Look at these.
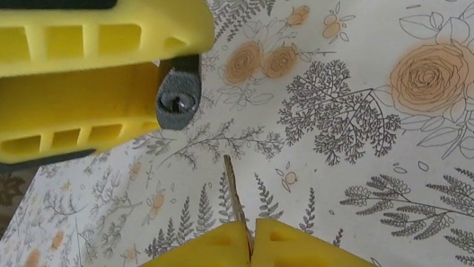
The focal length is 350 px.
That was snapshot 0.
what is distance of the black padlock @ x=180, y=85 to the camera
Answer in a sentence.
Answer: The camera is separated from the black padlock @ x=180, y=85 by 3.9 inches.
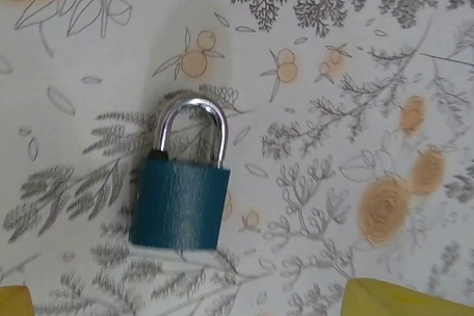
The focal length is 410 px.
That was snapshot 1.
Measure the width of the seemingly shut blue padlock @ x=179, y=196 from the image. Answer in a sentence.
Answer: From the image, the width of the seemingly shut blue padlock @ x=179, y=196 is estimated at 1.4 inches.
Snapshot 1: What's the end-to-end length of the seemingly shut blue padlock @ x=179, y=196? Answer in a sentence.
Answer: The estimated length of the seemingly shut blue padlock @ x=179, y=196 is 2.4 inches.
